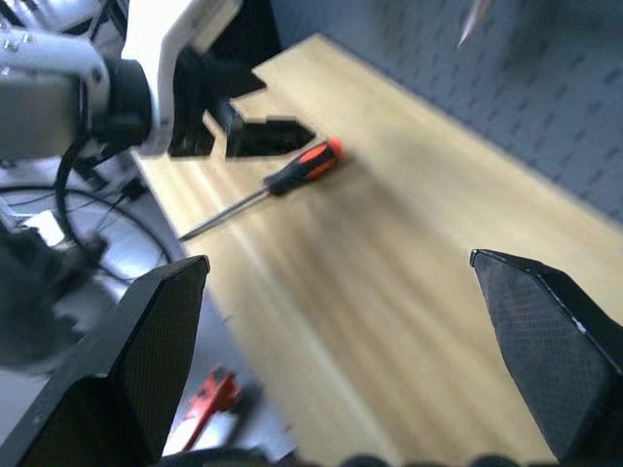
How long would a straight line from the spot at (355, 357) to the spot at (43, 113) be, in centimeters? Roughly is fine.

24

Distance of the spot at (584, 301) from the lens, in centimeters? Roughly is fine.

7

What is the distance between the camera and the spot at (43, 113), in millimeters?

179

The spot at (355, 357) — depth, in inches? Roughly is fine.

11

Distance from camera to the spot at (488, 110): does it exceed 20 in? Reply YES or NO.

NO.

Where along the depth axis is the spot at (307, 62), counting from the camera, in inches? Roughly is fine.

19

